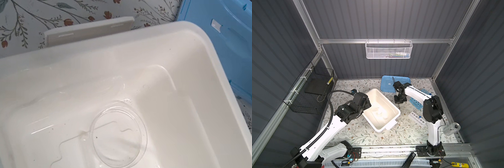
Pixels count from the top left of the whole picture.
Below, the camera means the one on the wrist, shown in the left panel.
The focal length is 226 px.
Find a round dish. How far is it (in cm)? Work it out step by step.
Position in the image: (118, 138)
Edges: (99, 114), (138, 161)
Size in the image = √((138 − 99)² + (161 − 114)²) = 61 px
Actual size ≈ 9.5 cm
Distance = focal length × actual size ÷ size in the image = 226 × 9.5 ÷ 61 = 35.2 cm
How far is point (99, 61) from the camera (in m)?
0.212
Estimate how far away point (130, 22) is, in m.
0.242
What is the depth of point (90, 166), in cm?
33.7
